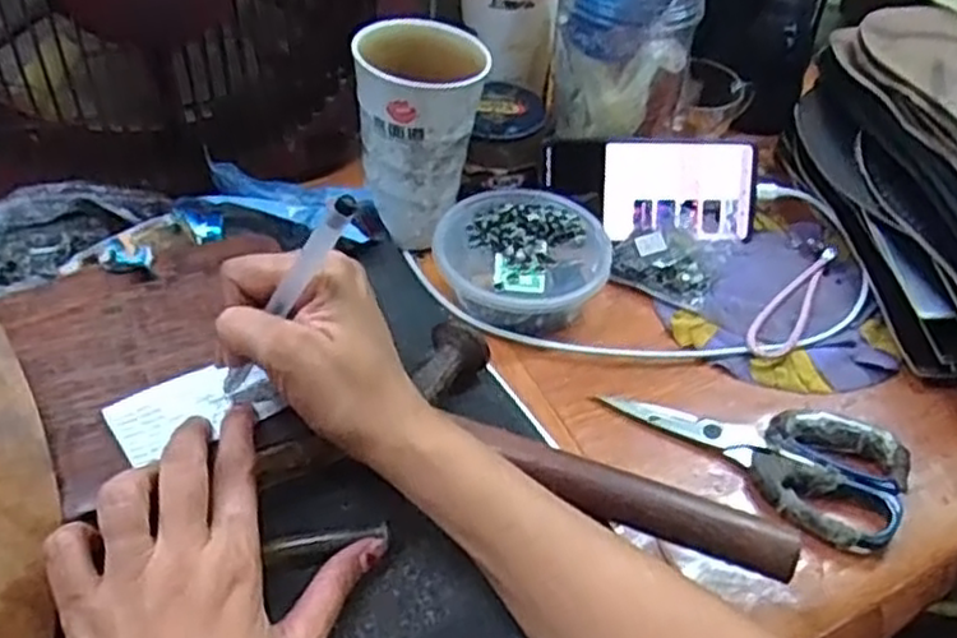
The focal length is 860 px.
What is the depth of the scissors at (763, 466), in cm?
49.7
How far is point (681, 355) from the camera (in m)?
0.582
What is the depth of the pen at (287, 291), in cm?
38.3
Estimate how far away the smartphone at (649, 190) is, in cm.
62.3
